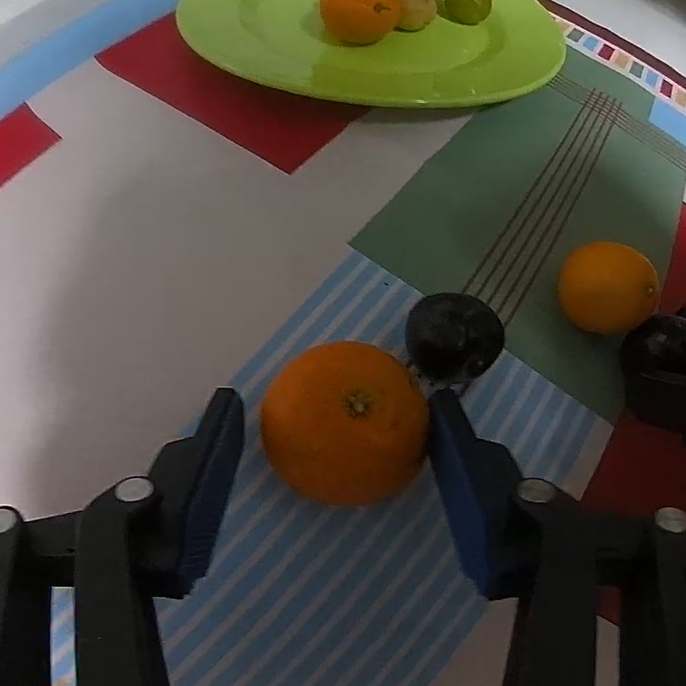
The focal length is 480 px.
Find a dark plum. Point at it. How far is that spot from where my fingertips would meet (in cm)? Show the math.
Where the fingertips would meet: pixel (333, 403), depth ≈ 13.1 cm
Dark plum: pixel (455, 337), depth ≈ 12.1 cm
Forward = object depth − fingertip depth = 12.1 − 13.1 = -1.0 cm
Right of the fingertips ≈ 3.2 cm
Down from the fingertips ≈ -2.0 cm
Straight-line distance = √(forward² + right² + down²) = √((-1.0)² + 3.2² + (-2.0)²) = 3.9 cm
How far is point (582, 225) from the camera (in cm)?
17.4
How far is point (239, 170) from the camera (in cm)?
18.1
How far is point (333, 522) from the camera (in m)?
0.12
